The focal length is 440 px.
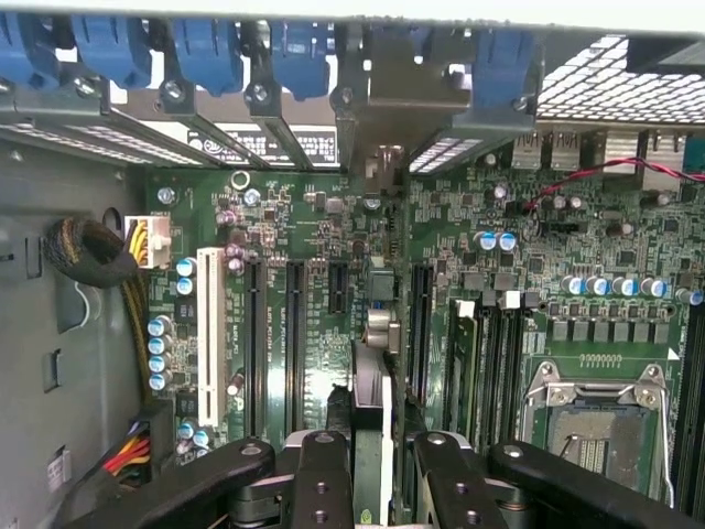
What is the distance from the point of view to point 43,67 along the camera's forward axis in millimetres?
92

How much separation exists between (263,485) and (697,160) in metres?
0.237

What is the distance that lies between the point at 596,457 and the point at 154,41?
0.262 m

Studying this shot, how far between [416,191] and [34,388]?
6.86 inches

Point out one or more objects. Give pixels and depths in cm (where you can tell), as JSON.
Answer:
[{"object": "gpu", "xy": [373, 386]}, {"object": "motherboard", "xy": [441, 220], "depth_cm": 21.3}]

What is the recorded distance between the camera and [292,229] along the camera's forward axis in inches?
8.35

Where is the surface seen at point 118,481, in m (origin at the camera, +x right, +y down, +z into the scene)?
(-0.098, 0.089, 0.181)

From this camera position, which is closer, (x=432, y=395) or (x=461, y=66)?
(x=461, y=66)

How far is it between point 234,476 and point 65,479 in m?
0.123

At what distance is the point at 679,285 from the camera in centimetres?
21.8

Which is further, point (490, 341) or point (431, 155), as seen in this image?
point (490, 341)

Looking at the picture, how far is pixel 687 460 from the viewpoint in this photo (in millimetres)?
226

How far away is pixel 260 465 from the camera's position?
0.093 meters

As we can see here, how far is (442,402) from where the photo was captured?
0.725 ft

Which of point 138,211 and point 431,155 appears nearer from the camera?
point 431,155

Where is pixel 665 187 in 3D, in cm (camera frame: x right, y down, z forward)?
(13.5, -3.5, 18.4)

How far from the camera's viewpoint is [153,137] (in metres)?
0.133

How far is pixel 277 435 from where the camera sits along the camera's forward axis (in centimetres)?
22.1
